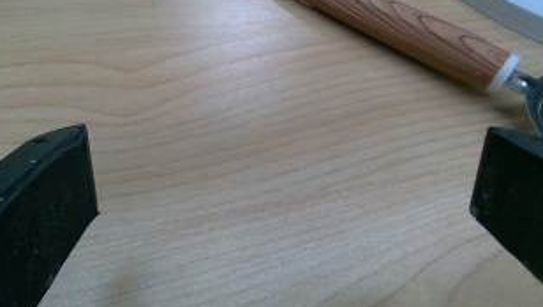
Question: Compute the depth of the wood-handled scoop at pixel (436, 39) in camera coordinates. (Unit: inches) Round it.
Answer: roughly 7 inches

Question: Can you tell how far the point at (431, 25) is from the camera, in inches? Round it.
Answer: roughly 7 inches

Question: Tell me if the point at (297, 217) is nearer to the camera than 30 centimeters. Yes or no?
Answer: yes

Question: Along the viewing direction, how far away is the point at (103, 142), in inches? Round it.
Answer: roughly 5 inches

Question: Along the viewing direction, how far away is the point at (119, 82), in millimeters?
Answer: roughly 152 millimeters

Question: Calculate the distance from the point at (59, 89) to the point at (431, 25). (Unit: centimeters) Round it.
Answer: roughly 16 centimeters

